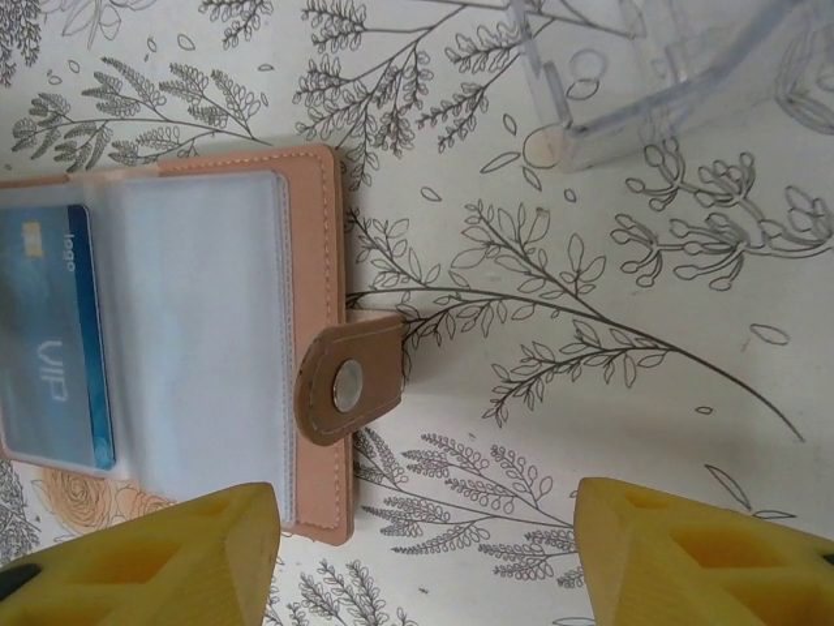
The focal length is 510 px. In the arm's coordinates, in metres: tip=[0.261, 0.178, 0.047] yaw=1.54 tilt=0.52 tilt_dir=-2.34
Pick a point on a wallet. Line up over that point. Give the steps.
Wallet: at (236, 372)
Spot straight below the gripper: (480, 444)
Offset right in the image ≈ -0.066 m
Offset up in the image ≈ 0.015 m
Image right, in the arm's axes = (cos(yaw), sin(yaw)) = (cos(1.54), sin(1.54)) = (0.031, 1.000)
Image up, in the arm's axes = (-sin(yaw), cos(yaw)) = (-1.000, 0.031)
Move = offset right × image right + offset up × image up = -0.066 × (0.031, 1.000) + 0.015 × (-1.000, 0.031) = (-0.017, -0.066) m
Target = tip + move = (0.261, 0.178) + (-0.017, -0.066) = (0.244, 0.112) m
Distance to move = √((-0.017)² + (-0.066)²) = 0.068 m
Already lined up (within 0.02 m)? 0.068 ≥ 0.02, so no
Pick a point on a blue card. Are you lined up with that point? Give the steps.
Blue card: at (54, 381)
Spot straight below the gripper: (480, 444)
Offset right in the image ≈ -0.145 m
Offset up in the image ≈ 0.008 m
Image right, in the arm's axes = (cos(yaw), sin(yaw)) = (cos(1.54), sin(1.54)) = (0.031, 1.000)
Image up, in the arm's axes = (-sin(yaw), cos(yaw)) = (-1.000, 0.031)
Move = offset right × image right + offset up × image up = -0.145 × (0.031, 1.000) + 0.008 × (-1.000, 0.031) = (-0.012, -0.145) m
Target = tip + move = (0.261, 0.178) + (-0.012, -0.145) = (0.249, 0.033) m
Distance to move = √((-0.012)² + (-0.145)²) = 0.145 m
Lined up (within 0.02 m)? 0.145 ≥ 0.02, so no
